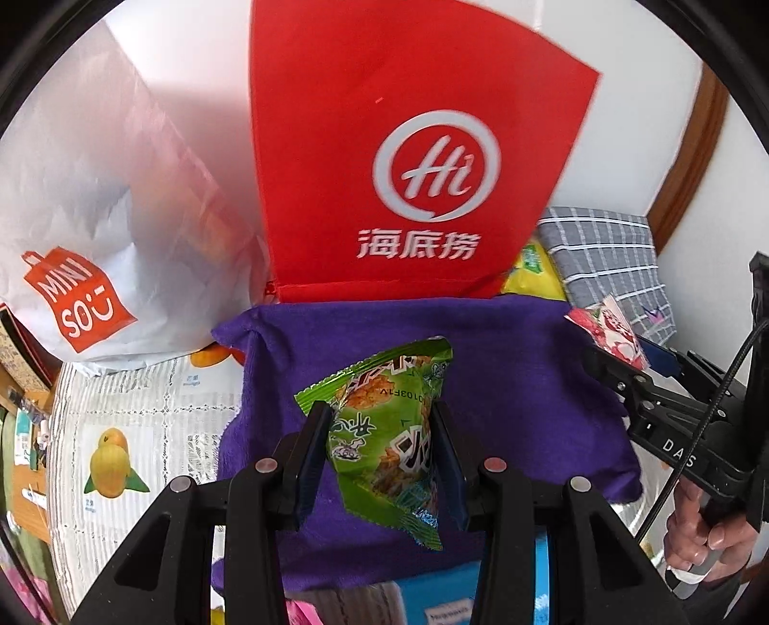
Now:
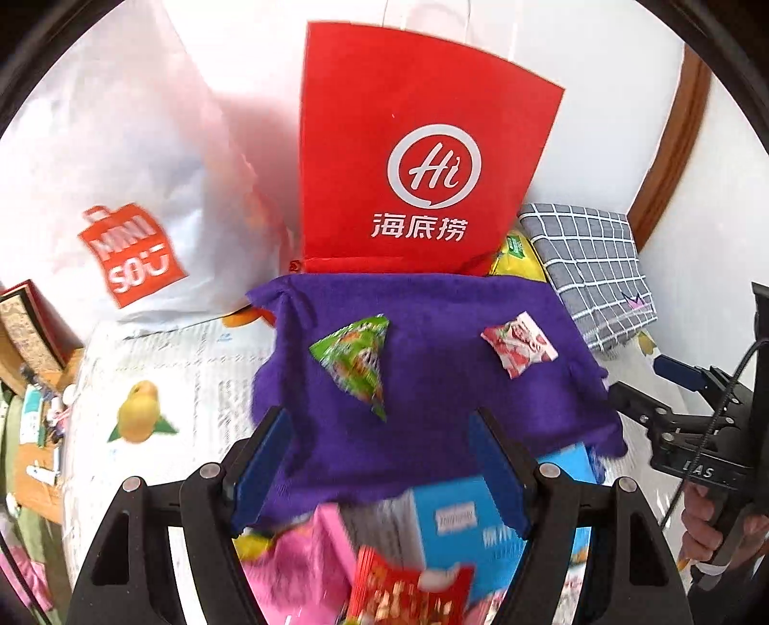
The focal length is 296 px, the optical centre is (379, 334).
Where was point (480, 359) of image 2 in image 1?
[488, 402]
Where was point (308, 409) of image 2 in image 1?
hidden
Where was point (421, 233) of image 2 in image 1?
[420, 252]
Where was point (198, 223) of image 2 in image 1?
[135, 261]
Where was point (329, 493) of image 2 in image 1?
[309, 580]
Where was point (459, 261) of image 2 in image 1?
[467, 283]
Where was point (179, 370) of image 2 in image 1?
[147, 418]
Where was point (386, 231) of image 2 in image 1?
[375, 251]
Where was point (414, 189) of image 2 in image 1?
[410, 198]
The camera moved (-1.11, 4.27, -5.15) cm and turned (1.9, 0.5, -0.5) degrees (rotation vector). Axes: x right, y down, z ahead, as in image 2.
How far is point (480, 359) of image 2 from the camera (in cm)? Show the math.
Match in image 1: (488, 402)
Lens distortion: too large to triangulate
Depth by eye ≈ 29.4 cm
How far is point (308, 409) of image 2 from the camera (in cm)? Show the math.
Match in image 1: hidden, so can't triangulate
Depth by eye ≈ 23.4 cm
